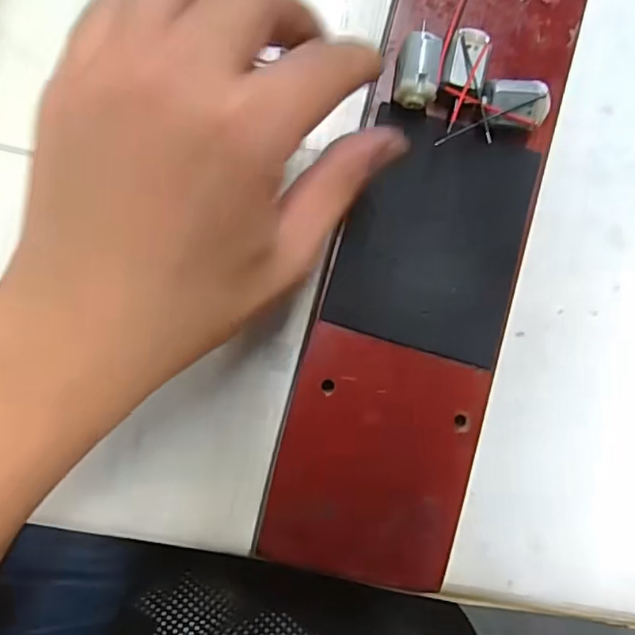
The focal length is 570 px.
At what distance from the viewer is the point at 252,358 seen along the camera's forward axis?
26.6cm

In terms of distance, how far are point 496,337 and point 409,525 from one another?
0.089 metres

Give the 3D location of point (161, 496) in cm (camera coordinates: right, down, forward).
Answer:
(-7.0, 8.1, 25.7)

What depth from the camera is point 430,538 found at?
24.5 centimetres

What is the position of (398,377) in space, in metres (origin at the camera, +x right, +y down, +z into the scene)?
(0.035, 0.026, 0.246)

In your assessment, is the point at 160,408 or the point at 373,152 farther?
the point at 160,408

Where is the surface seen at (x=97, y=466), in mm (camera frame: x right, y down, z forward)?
(-99, 67, 257)

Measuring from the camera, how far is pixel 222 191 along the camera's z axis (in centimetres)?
14.9

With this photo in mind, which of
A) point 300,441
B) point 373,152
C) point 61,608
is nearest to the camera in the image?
point 373,152

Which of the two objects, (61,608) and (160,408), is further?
(61,608)

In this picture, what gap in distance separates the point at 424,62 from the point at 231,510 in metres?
0.211

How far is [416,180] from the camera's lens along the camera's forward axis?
0.248 meters

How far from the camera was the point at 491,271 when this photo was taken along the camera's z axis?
0.820 ft

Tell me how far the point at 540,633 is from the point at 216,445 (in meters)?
1.124

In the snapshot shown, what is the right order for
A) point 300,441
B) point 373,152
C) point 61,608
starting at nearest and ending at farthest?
point 373,152
point 300,441
point 61,608

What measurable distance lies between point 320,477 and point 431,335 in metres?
0.078

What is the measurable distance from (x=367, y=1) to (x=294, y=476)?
8.85 inches

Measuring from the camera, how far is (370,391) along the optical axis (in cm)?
24.5

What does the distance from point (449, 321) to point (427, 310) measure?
1.1cm

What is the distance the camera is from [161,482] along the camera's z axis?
0.846ft

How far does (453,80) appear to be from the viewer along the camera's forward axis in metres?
0.236

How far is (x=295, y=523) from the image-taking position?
0.241 metres

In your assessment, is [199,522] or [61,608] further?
[61,608]
